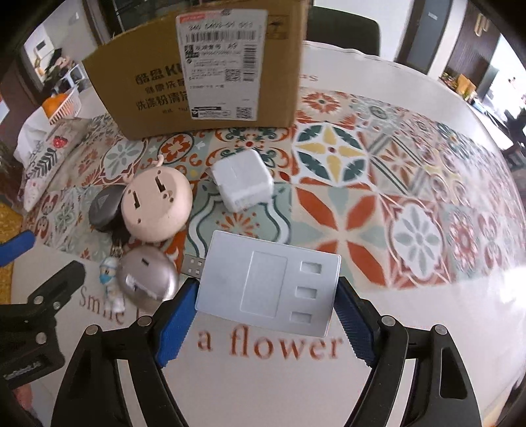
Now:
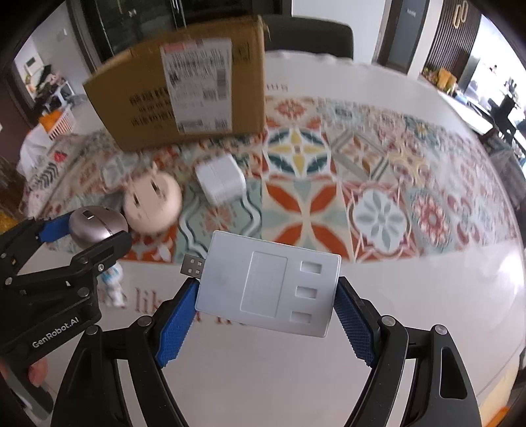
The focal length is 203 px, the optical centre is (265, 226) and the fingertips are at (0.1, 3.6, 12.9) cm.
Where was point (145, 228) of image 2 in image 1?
[145, 234]
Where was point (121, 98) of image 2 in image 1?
[125, 76]
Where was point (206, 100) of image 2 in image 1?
[228, 81]
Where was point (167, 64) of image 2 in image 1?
[183, 37]
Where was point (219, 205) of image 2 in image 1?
[239, 211]
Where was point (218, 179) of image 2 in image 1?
[239, 178]
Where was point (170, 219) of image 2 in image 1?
[176, 224]
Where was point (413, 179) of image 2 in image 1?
[449, 195]
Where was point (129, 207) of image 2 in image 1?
[127, 207]
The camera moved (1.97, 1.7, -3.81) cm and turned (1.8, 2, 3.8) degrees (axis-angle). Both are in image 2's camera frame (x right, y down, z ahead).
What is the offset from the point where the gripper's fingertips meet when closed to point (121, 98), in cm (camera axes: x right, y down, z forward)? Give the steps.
Match in image 1: (125, 76)
Lens distortion: too large to triangulate
Depth by eye ≈ 16.5 cm
Right of the camera ≈ -18.0 cm
Down from the camera ≈ -15.9 cm
From the fingertips = (right, down, depth) - fingertips = (-18.0, -15.9, 16.5) - (0.1, 3.6, 12.9) = (-18.1, -19.5, 3.6) cm
If I closed now, would that point be between the fingertips? no
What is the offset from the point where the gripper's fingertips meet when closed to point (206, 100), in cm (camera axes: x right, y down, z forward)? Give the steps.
Match in image 1: (228, 81)
Lens distortion: too large to triangulate
Depth by eye ≈ 19.9 cm
Right of the camera ≈ -7.0 cm
Down from the camera ≈ -14.9 cm
From the fingertips = (right, down, depth) - fingertips = (-7.0, -14.9, 19.9) - (0.1, 3.6, 12.9) = (-7.1, -18.5, 7.0) cm
If I closed now, would that point be between the fingertips? no
